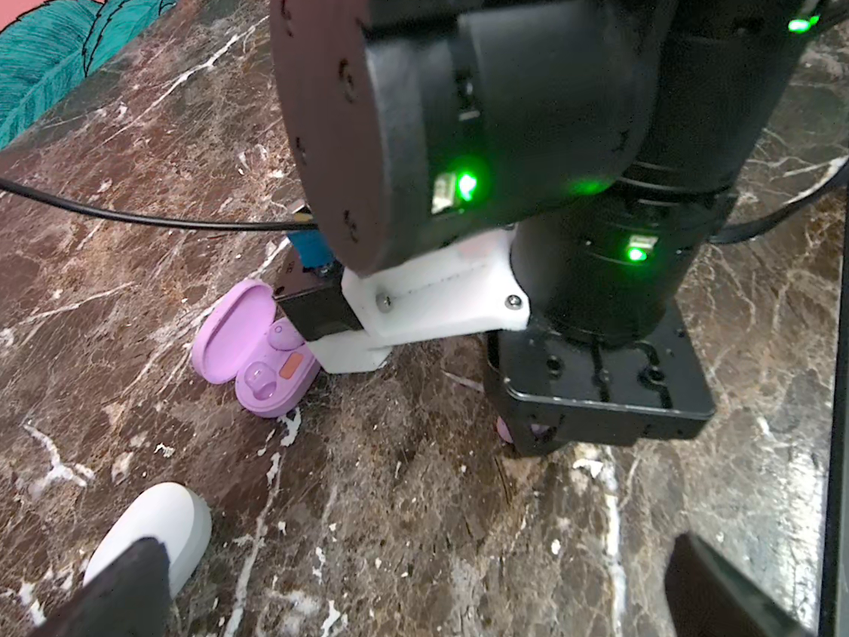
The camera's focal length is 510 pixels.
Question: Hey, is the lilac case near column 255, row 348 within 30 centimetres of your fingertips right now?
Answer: Yep.

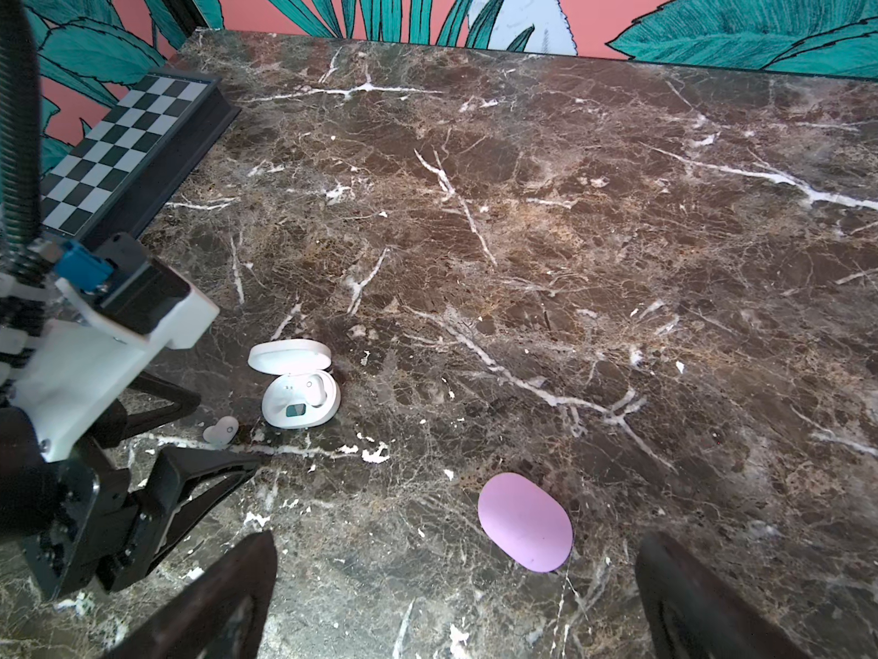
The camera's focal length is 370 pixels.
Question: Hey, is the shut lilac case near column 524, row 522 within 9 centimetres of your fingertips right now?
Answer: Nope.

